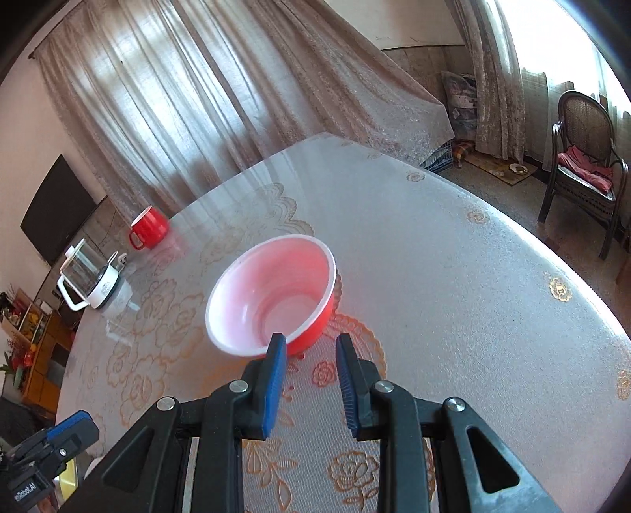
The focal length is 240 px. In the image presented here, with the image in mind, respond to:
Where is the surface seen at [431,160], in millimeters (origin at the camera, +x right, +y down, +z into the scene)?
(906, -862, 1501)

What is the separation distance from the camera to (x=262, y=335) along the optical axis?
0.216 m

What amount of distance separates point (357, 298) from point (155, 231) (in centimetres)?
54.9

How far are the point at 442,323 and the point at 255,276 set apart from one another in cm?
16.8

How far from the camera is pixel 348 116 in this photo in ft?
4.043

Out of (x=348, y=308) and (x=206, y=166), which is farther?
(x=206, y=166)

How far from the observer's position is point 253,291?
226mm

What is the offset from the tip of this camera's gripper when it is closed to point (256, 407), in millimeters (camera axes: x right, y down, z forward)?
(-19, 8, -58)

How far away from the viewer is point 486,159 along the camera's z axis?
144.1 centimetres

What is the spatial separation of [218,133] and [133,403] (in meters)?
1.624

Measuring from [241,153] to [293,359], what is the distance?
5.391 feet

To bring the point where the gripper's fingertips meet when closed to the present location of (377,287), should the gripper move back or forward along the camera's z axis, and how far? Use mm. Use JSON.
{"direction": "forward", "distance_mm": 82}

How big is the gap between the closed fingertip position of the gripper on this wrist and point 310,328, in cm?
2.2

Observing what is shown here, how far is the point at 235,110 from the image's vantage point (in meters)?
1.267

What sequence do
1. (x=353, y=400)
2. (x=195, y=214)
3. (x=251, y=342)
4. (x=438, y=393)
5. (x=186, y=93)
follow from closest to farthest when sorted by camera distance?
(x=353, y=400) → (x=438, y=393) → (x=251, y=342) → (x=195, y=214) → (x=186, y=93)

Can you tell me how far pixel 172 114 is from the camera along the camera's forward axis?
1.127 metres

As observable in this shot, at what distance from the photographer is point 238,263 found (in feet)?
0.718

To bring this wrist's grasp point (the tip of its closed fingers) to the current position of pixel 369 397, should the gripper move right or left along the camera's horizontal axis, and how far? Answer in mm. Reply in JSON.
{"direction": "right", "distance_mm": 19}

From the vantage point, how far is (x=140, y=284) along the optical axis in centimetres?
43.0

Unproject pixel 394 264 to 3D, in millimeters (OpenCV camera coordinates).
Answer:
(79, -10, 219)

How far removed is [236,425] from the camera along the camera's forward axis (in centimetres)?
6.2

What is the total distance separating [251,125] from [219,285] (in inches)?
60.58

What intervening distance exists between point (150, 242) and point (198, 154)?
1.168 m

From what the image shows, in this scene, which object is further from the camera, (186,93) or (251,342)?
(186,93)

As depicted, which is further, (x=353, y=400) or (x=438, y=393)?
(x=438, y=393)

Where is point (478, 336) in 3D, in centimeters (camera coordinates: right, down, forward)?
(12.5, 4.5, 14.4)

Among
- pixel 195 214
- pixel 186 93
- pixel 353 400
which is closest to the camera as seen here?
pixel 353 400
